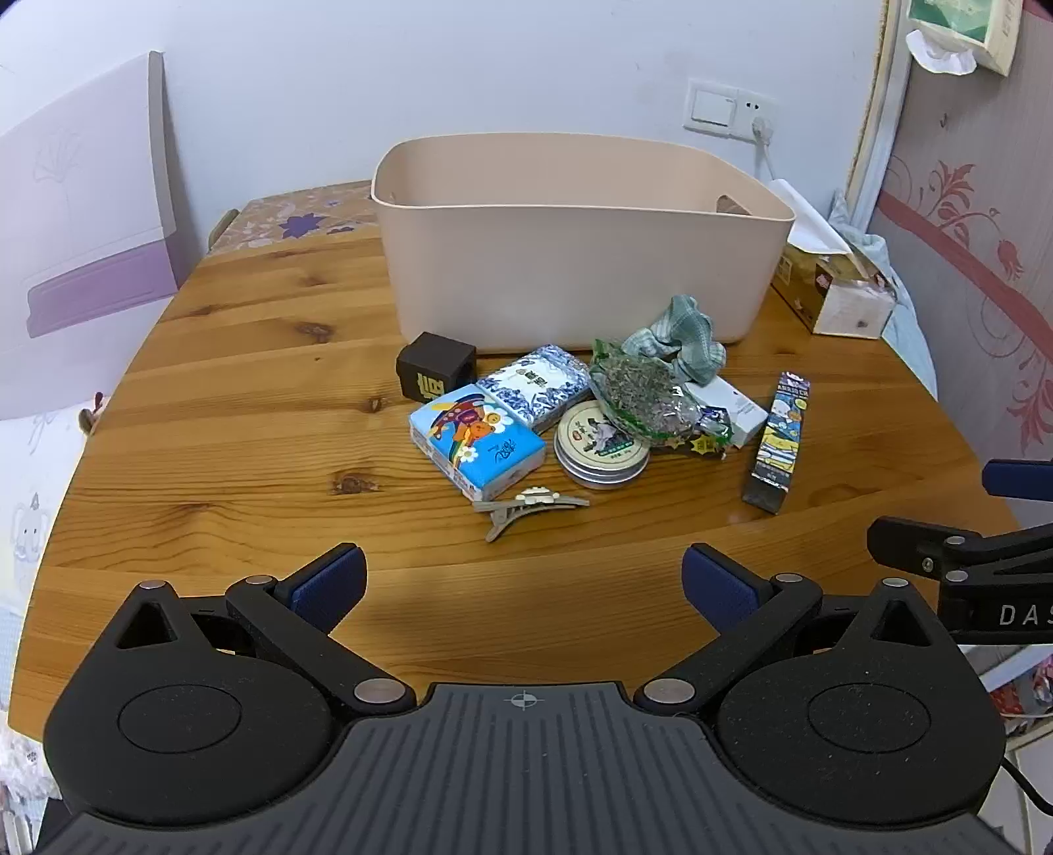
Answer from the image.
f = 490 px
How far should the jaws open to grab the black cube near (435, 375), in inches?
About 2.0 in.
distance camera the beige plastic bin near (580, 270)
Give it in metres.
About 0.284 m.
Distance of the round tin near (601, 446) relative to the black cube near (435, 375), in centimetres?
About 10.5 cm.
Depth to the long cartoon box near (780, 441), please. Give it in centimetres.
About 26.7 cm.
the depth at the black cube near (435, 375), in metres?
About 0.286 m.
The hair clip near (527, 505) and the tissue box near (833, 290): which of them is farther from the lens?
The tissue box.
